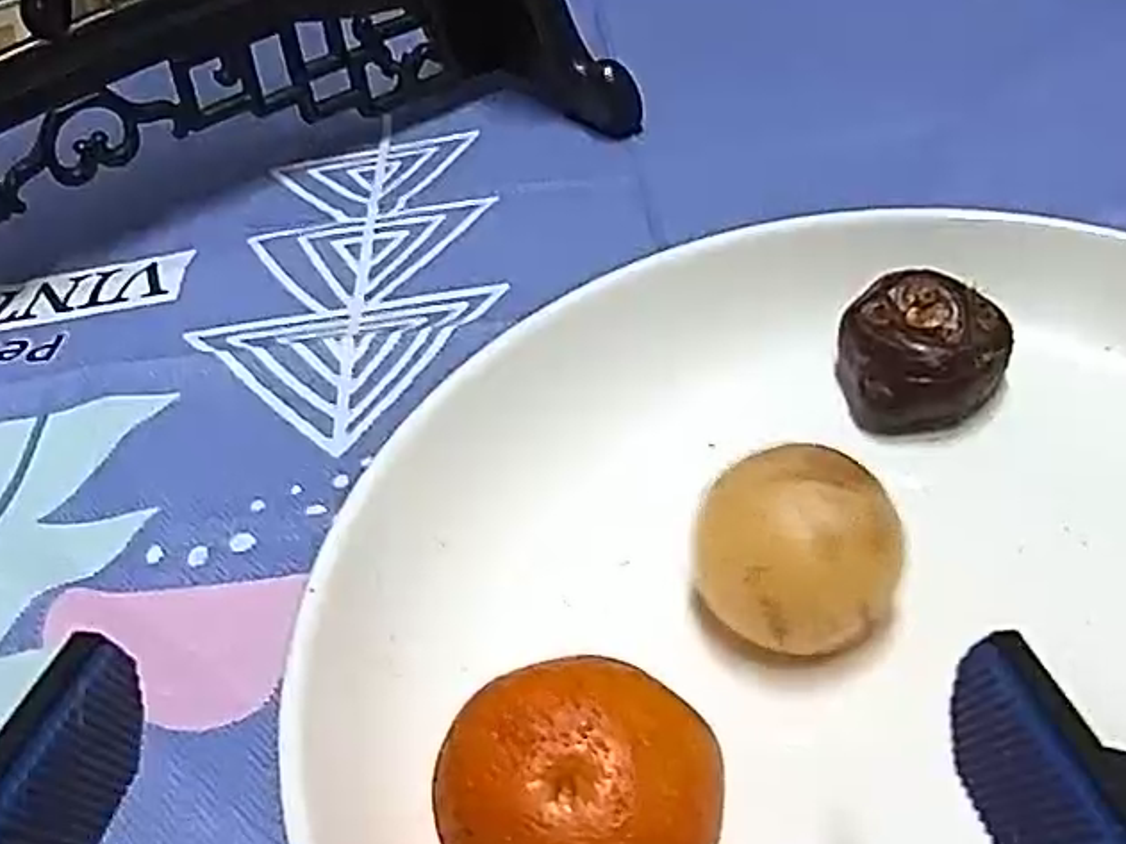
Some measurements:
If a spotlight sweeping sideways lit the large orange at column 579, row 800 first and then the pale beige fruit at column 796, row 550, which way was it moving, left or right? right
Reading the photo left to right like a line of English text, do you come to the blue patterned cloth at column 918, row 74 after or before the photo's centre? after
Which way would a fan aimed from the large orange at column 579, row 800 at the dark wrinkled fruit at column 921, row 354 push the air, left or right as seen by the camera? right
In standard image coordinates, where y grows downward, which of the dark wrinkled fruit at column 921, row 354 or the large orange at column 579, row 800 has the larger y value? the large orange
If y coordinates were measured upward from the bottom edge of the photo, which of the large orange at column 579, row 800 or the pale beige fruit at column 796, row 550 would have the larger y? the pale beige fruit
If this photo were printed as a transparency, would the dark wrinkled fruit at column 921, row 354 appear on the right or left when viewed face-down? left
